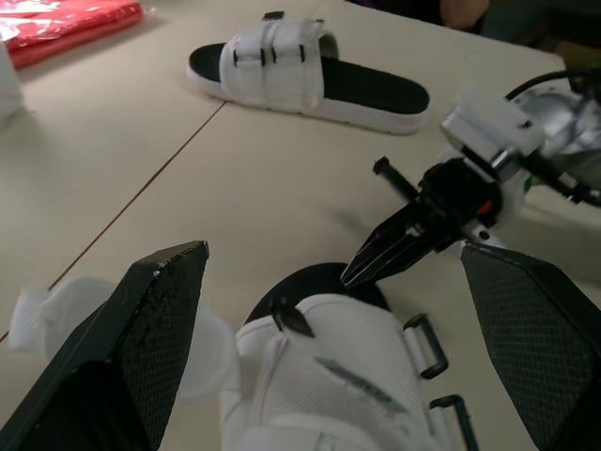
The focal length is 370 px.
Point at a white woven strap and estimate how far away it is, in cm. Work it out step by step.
Location: (269, 65)
Endpoints: (220, 62), (320, 65)
Apparent span = sqrt((320 - 220)^2 + (65 - 62)^2) = 100 px
True span ≈ 9.3 cm
Depth = focal length * true span / apparent span = 370 * 9.3 / 100 = 34.4 cm
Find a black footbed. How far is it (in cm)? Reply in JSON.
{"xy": [341, 88], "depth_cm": 35.0}
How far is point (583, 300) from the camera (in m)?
0.065
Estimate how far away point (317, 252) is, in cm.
25.5
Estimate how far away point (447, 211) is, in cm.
21.6
